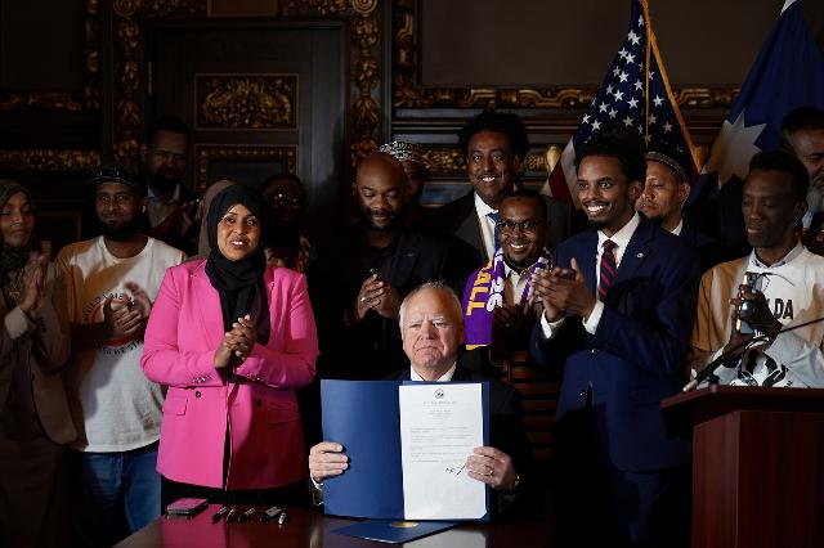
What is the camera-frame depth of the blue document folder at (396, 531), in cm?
300.2
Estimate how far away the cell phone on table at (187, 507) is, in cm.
318.8
